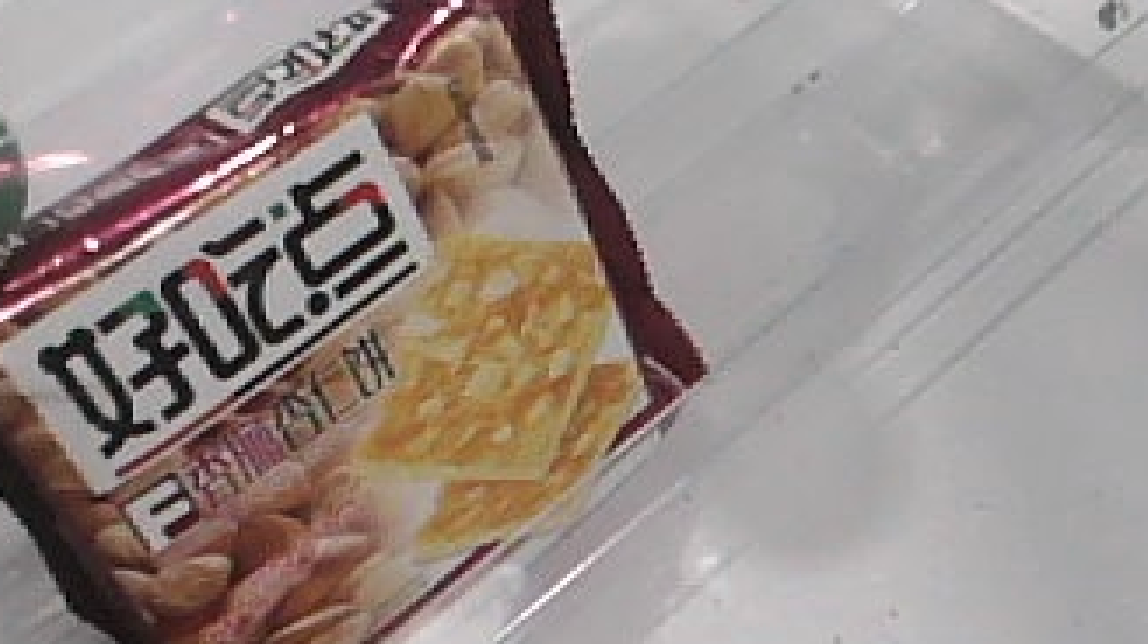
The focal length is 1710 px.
the maroon-edged cracker packet width across (mm)	136
